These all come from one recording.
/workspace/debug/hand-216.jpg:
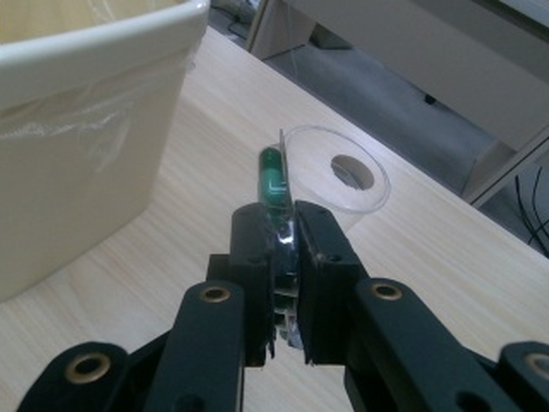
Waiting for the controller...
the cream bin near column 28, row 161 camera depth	5.3 in
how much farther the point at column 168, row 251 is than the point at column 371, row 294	7.2 in
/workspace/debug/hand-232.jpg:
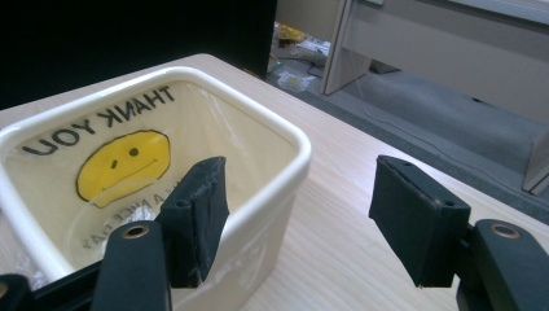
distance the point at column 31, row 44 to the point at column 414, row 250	43.6 in
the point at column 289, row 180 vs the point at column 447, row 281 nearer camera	the point at column 447, row 281
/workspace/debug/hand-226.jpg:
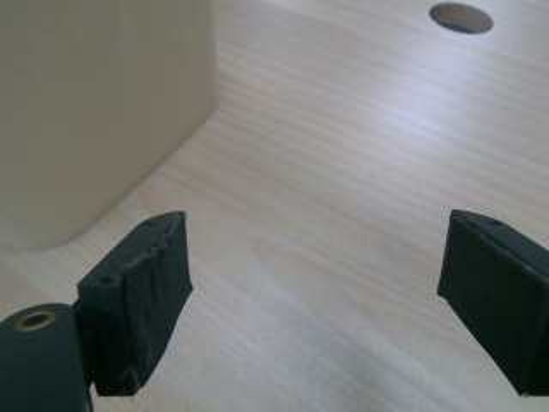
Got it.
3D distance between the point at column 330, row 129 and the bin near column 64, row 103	5.3 in
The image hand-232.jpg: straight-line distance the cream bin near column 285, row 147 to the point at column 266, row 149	1.0 in
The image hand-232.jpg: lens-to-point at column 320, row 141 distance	17.0 in
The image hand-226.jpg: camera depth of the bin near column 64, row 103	5.0 in
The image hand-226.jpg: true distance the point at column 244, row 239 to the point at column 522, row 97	8.1 in
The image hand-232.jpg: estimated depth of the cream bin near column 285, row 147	8.2 in
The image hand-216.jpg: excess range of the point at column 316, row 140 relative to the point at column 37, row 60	11.7 in
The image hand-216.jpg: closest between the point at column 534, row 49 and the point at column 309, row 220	the point at column 309, row 220
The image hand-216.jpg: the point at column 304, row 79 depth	71.2 in
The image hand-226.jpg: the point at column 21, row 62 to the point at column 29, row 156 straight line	1.3 in
